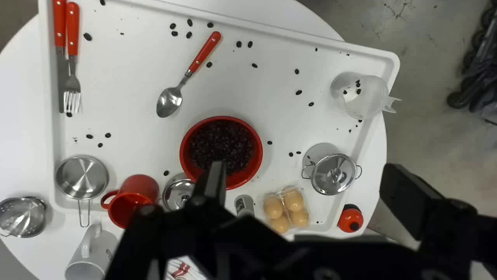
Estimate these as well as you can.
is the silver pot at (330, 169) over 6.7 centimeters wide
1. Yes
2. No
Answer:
1
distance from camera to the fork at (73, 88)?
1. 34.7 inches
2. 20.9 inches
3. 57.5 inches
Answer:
2
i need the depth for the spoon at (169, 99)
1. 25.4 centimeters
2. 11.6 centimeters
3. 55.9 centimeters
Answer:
3
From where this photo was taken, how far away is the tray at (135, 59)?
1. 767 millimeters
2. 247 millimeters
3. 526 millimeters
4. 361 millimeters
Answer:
3
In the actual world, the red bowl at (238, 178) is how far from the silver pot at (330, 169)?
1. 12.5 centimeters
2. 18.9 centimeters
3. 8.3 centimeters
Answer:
2
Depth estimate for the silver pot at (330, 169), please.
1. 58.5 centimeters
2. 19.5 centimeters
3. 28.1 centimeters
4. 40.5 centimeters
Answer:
1
